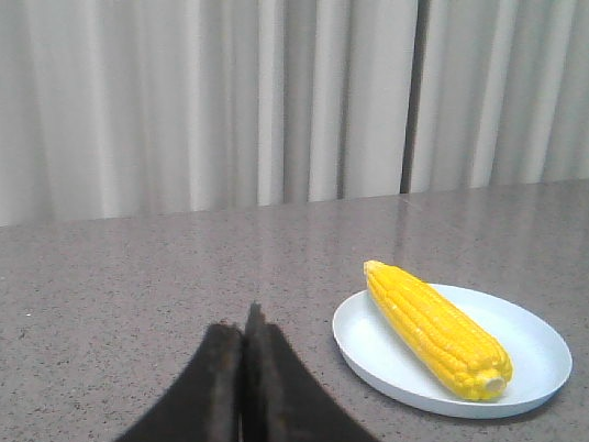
Q1. Test: the corn seen at (437, 327) width greater than 0.95 inches? Reply YES or NO.
A1. YES.

Q2. Along its longest axis, how long is the corn seen at (437, 327), in inches? Tell me briefly.
A2. around 6.1 inches

